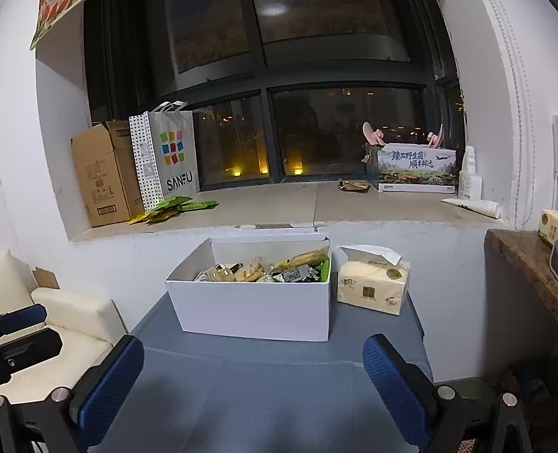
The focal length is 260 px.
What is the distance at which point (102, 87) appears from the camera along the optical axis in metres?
0.994

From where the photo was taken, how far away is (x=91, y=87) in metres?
0.900

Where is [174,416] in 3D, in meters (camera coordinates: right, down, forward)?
(-0.144, 0.268, 0.281)

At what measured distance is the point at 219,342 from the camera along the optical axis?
17.15 inches

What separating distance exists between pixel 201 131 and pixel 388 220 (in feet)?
3.093

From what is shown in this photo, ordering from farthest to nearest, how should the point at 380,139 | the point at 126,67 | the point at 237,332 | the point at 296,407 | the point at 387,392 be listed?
the point at 126,67 → the point at 380,139 → the point at 237,332 → the point at 296,407 → the point at 387,392

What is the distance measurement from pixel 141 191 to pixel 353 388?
3.188ft

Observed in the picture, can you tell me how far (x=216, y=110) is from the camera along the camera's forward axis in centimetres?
111.1

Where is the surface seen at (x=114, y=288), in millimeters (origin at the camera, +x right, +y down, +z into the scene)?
(-601, 213, 814)

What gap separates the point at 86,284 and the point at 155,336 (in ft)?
2.188

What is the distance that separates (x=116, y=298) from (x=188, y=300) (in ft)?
2.028

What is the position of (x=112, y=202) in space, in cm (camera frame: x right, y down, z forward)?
(-62.6, -11.1, 85.8)

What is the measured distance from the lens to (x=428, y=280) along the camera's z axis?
60.1 centimetres

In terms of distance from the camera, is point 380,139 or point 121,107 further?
point 121,107

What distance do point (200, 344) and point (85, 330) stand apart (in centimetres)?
79.1

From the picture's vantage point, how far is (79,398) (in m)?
0.052

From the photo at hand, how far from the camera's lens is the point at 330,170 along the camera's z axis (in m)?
1.119

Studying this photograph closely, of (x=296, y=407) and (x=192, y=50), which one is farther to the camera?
(x=192, y=50)

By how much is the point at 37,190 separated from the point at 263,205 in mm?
941

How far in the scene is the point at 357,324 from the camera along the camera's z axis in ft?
1.478

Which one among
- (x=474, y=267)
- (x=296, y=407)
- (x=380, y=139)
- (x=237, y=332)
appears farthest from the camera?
(x=380, y=139)

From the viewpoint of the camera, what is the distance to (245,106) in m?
1.087

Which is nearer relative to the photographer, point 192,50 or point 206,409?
point 206,409
